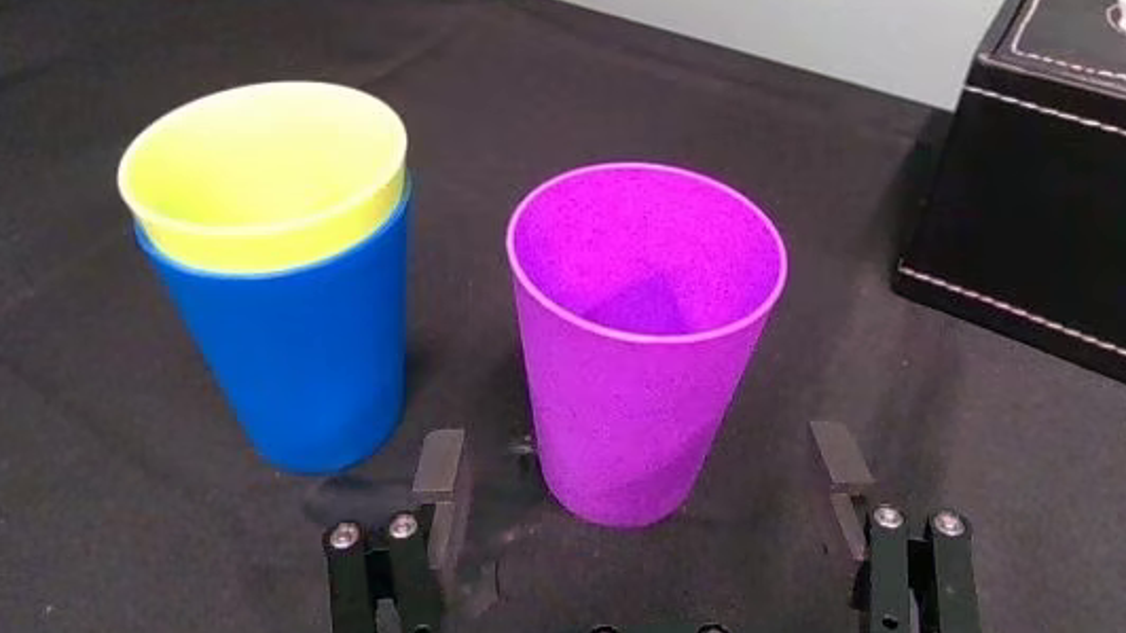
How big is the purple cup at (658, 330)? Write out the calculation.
True size: about 9.1 cm
Edge pixels: (634, 164), (683, 501)
Apparent size = sqrt((683 - 634)^2 + (501 - 164)^2) = 341 px
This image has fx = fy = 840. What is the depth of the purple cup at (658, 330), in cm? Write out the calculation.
Distance from the camera = focal length * true size / apparent size = 840 * 9.1 / 341 = 22.4 cm
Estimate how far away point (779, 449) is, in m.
0.246
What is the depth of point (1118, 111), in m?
0.231
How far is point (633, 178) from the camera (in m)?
0.216
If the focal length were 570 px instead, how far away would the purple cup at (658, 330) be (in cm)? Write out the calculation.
Distance from the camera = focal length * true size / apparent size = 570 * 9.1 / 341 = 15.2 cm
